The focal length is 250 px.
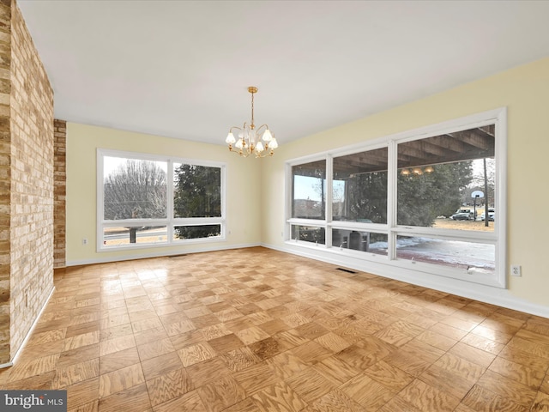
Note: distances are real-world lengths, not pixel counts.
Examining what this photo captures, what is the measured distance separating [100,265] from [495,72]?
21.6 feet

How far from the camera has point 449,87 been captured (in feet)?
10.4

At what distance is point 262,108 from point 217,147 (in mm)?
2668

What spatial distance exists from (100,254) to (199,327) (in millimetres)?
3654

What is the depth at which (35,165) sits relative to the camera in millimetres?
2441

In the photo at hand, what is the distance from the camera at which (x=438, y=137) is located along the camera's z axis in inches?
137

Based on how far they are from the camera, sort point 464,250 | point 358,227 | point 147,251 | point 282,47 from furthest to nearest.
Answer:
point 147,251 > point 358,227 > point 464,250 > point 282,47

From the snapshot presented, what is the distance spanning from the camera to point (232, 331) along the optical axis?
225 cm

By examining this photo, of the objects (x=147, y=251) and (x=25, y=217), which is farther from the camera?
(x=147, y=251)

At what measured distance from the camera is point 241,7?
1894 mm

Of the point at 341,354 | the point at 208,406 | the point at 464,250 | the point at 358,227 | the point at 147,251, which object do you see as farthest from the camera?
the point at 147,251

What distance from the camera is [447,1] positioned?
1.84 m

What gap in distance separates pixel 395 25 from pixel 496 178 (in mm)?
2151

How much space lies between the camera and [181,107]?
152 inches

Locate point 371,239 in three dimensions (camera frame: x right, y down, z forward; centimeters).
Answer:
(171, 60, 436)

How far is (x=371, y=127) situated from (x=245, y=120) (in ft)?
7.13

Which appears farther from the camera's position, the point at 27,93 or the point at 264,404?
the point at 27,93

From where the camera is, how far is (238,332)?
2.23 meters

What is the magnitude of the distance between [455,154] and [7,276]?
4.78 meters

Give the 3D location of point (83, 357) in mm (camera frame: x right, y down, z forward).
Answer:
(-1435, 1138, 1852)

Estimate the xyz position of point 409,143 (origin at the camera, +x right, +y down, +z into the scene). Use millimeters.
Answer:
(2086, -960, 3803)

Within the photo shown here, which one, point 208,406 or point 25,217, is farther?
point 25,217

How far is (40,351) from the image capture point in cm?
192
